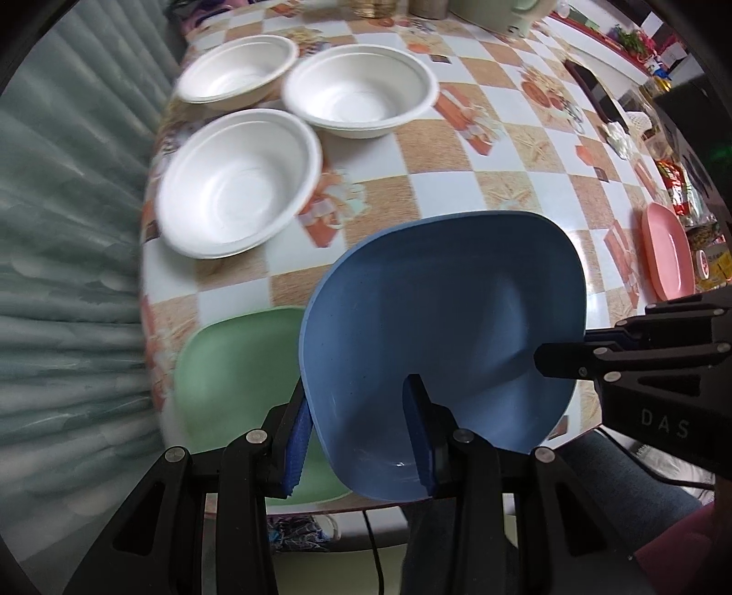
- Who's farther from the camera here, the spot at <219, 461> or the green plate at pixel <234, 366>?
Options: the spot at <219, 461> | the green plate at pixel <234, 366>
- the green plate at pixel <234, 366>
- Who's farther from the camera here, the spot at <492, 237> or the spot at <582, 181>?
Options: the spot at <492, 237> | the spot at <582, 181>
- the spot at <582, 181>
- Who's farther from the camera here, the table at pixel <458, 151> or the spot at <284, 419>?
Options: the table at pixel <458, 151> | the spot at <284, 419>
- the table at pixel <458, 151>
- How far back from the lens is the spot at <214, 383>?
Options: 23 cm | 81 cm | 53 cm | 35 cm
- 23 cm
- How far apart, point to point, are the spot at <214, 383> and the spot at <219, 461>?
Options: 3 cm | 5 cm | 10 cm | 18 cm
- 18 cm
